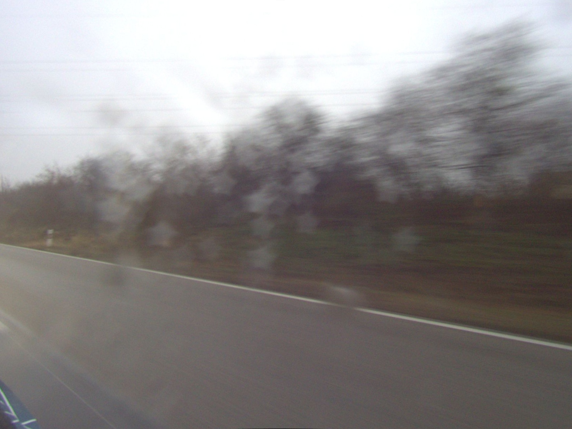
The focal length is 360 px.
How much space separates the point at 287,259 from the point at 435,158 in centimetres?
560

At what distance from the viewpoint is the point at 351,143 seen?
37.9 feet

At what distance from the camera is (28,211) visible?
114 feet

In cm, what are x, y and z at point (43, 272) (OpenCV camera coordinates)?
(-681, 159, 994)

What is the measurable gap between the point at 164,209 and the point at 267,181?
318 inches

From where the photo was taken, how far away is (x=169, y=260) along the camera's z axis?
13.2m

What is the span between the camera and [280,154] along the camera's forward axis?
1362cm

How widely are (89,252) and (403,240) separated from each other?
14.6 m

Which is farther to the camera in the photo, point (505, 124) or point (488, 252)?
point (505, 124)

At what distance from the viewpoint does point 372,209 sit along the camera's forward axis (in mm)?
10688

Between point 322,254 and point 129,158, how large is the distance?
65.3 feet

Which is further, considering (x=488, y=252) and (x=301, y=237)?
(x=301, y=237)

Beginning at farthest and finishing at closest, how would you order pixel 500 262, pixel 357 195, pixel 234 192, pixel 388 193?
pixel 234 192 → pixel 357 195 → pixel 388 193 → pixel 500 262

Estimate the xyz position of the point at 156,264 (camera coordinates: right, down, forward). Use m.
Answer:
(-4.14, 1.56, 11.35)

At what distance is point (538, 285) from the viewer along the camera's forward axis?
6.91m

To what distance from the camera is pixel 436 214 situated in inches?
377

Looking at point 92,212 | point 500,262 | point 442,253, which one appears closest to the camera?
point 500,262

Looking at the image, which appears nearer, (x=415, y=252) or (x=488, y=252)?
(x=488, y=252)

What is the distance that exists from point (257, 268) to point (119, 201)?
48.8ft

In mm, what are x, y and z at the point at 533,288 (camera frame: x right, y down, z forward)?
(4720, 1376, 6845)

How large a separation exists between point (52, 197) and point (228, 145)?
71.3ft

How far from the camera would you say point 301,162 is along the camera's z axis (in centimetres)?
1333

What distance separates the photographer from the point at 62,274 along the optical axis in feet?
32.3
